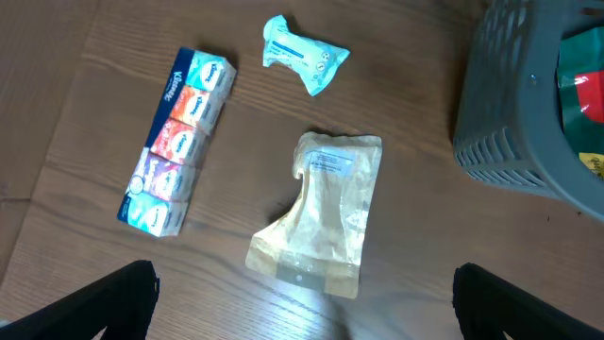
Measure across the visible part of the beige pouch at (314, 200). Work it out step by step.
True span ≈ 21.0 cm
Opposite edges: (300, 285), (326, 134)
Span in the image = √((326 − 300)² + (285 − 134)²) = 153 px
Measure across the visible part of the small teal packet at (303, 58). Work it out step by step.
True span ≈ 11.6 cm
Opposite edges: (263, 37), (334, 75)
Span in the image = √((334 − 263)² + (75 − 37)²) = 81 px
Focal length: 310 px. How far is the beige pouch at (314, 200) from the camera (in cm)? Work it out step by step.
Distance = focal length × true span / span in the image = 310 × 21.0 / 153 = 42.5 cm
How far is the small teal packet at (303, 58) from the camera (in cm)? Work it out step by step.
Distance = focal length × true span / span in the image = 310 × 11.6 / 81 = 44.4 cm
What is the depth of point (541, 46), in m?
0.163
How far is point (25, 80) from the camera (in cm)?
46.1
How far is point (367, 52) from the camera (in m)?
0.462
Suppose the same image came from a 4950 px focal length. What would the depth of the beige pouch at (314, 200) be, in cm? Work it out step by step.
Distance = focal length × true span / span in the image = 4950 × 21.0 / 153 = 679.4 cm
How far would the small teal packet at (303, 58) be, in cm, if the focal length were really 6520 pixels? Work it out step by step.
Distance = focal length × true span / span in the image = 6520 × 11.6 / 81 = 933.7 cm
